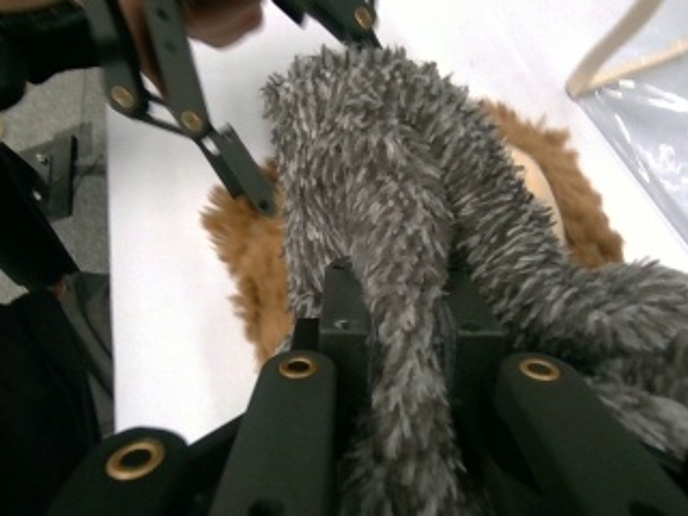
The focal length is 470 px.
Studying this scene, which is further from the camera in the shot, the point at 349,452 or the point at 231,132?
the point at 231,132

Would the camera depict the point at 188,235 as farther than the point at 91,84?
No

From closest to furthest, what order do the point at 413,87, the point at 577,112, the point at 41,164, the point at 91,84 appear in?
the point at 413,87 < the point at 577,112 < the point at 41,164 < the point at 91,84

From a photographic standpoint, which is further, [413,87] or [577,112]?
[577,112]

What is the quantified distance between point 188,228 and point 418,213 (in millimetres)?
214

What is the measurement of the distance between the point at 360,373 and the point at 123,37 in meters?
0.13

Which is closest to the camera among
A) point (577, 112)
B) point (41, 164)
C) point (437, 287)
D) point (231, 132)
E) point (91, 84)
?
point (437, 287)

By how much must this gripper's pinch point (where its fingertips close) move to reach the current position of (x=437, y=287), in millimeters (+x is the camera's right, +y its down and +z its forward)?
(9, -3, -26)

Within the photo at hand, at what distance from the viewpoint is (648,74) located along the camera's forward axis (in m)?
0.27

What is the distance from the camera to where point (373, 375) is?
7.9 cm

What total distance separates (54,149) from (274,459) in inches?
62.62

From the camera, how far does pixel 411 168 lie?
0.320 feet

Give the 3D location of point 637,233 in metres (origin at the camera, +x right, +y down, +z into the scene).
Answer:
(0.143, -0.012, 0.227)

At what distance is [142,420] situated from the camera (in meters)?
0.23

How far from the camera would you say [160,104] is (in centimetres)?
15.7

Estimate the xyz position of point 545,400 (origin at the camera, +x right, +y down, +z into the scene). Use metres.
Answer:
(0.027, 0.019, 0.063)

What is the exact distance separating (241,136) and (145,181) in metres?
0.07

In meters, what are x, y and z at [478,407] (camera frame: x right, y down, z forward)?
(0.023, 0.025, 0.079)

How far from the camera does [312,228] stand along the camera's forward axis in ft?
0.36

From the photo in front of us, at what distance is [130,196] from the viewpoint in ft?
0.97

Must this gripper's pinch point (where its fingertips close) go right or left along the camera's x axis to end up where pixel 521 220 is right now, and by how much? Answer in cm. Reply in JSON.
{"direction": "right", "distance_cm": 3.2}

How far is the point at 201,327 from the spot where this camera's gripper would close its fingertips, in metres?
0.16

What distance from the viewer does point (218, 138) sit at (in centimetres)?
15.2

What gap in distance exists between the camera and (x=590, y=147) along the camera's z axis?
25.5 cm

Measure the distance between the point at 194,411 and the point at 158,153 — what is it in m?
0.18

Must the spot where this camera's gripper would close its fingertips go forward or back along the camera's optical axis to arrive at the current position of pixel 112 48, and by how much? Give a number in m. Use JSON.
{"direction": "forward", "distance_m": 0.031}

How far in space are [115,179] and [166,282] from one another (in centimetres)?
9.5
